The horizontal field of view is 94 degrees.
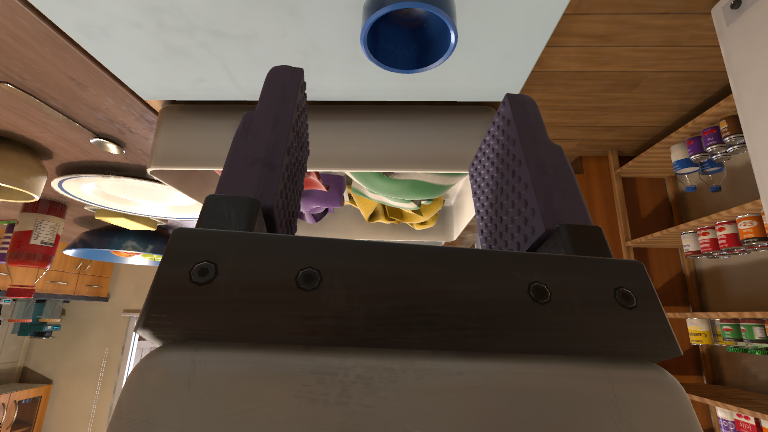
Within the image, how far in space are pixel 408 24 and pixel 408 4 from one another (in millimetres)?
46

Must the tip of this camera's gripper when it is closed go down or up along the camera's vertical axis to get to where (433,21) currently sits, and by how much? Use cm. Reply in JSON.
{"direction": "up", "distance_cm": 6.9}

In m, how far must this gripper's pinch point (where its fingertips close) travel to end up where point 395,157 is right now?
0.201

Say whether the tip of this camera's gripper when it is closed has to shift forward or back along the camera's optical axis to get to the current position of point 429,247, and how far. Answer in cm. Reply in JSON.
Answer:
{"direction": "back", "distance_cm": 5.7}

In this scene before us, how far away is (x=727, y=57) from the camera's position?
101.0 cm

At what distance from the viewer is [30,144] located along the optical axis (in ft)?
1.480

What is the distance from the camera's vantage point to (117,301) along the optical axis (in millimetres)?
2861

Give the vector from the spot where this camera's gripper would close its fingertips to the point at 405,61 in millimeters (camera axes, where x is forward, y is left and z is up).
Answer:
(64, -6, 50)

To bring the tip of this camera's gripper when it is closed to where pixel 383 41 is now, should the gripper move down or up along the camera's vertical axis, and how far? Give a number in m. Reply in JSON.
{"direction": "up", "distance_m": 0.060}

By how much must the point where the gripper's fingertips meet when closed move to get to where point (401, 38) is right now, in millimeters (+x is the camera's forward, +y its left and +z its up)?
(66, -4, 63)

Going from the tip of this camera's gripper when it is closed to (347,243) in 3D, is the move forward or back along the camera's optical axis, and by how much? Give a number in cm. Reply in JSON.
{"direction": "back", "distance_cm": 5.9}

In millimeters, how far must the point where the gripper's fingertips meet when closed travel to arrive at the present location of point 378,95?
198

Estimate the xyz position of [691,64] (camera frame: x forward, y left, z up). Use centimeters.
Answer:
(135.8, -116.2, 57.2)

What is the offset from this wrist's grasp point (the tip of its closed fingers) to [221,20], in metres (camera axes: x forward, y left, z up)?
(0.108, 0.111, 0.096)

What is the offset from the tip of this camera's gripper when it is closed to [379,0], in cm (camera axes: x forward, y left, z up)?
(2.7, 0.7, 6.1)

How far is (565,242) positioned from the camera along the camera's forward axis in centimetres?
8.3

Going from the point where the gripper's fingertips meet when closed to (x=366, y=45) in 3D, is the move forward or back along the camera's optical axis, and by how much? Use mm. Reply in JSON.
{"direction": "forward", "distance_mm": 46}

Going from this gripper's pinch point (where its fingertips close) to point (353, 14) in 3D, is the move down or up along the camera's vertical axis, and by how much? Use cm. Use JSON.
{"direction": "up", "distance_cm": 9.6}

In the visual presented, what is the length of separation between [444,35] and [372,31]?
0.036 m

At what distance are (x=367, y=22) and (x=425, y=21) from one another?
4.5 centimetres
